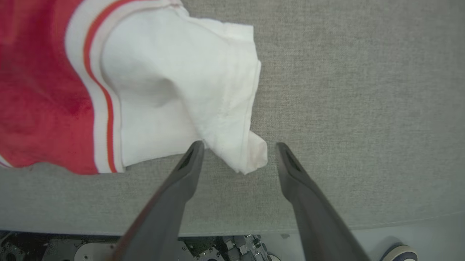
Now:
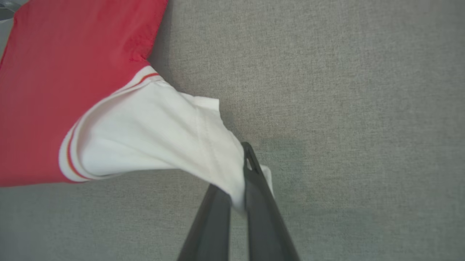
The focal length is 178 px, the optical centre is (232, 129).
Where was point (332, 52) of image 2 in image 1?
out of view
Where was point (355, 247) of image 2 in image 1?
[378, 52]
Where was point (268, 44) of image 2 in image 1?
out of view
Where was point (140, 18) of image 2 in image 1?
out of view
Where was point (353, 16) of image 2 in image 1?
out of view
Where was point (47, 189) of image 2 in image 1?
out of view
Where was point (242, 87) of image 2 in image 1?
out of view
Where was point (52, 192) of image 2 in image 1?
out of view
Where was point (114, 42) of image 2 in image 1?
out of view
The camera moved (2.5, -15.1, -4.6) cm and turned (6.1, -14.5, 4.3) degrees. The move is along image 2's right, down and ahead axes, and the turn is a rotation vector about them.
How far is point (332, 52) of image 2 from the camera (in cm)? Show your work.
In image 1: out of view, so can't triangulate
Depth by eye ≈ 15.2 cm
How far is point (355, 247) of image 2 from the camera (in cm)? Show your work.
In image 1: (378, 52)
Lens distortion: too large to triangulate
Depth by eye ≈ 14.4 cm
